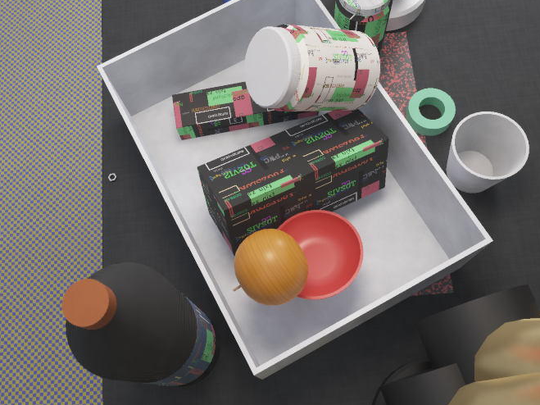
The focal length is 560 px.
Question: what depth is the box at (295, 174) at
Measure in centimeters.
Answer: 58.3

Question: what depth is the spot at pixel (247, 264) at
Measure in centimeters.
Answer: 52.3

Question: what depth is the jar at (311, 69) at
Measure in centimeters.
Answer: 52.7

Question: what depth is the bottle at (138, 328) at
Measure in centimeters.
Answer: 38.5

Question: what depth is the spot at pixel (502, 382) at
Measure in centimeters.
Answer: 42.3

Question: what depth is the spot at pixel (285, 138) at
Measure in centimeters.
Answer: 62.1

